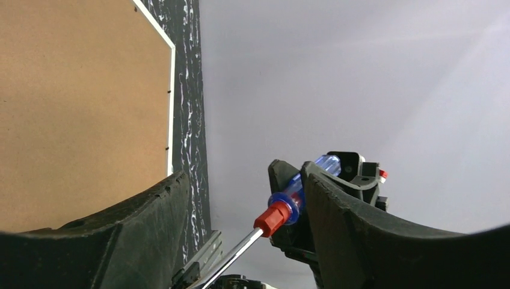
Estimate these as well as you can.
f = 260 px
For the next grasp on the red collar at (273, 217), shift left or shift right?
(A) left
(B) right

(B)

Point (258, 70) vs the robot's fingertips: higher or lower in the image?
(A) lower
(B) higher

(B)

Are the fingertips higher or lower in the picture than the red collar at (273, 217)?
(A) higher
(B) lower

(A)

